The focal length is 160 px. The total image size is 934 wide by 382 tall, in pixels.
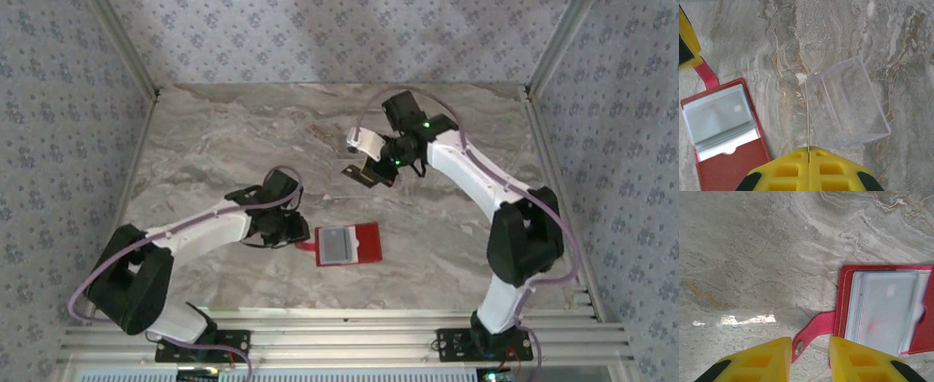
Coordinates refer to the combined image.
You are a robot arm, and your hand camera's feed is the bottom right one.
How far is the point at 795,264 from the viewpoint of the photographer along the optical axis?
0.114 meters

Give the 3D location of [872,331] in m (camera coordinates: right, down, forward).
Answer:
(0.060, 0.042, 0.144)

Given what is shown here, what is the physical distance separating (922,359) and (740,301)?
9.52 inches

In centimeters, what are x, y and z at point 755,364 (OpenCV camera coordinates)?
(-2.4, 3.6, 7.1)

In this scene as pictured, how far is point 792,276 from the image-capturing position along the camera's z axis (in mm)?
116

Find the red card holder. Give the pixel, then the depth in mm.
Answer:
[884,311], 142 mm

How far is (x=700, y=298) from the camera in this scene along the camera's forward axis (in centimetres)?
10.0

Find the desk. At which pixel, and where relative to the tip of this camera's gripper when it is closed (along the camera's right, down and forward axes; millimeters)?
[738,250], offset (-46, -58, 7)

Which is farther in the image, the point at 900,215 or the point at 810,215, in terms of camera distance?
the point at 900,215

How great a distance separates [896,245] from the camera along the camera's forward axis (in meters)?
0.139

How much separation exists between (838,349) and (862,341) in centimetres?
8.3

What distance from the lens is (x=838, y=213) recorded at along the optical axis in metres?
0.113

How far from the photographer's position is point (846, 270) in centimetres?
12.7

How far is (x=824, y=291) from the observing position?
0.422 ft

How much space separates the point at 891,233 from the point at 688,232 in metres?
0.148

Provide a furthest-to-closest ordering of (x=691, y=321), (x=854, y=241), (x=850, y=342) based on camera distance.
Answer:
(x=854, y=241), (x=691, y=321), (x=850, y=342)

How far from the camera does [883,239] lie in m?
0.132

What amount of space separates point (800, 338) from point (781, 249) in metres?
0.076

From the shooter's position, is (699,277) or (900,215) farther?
(900,215)
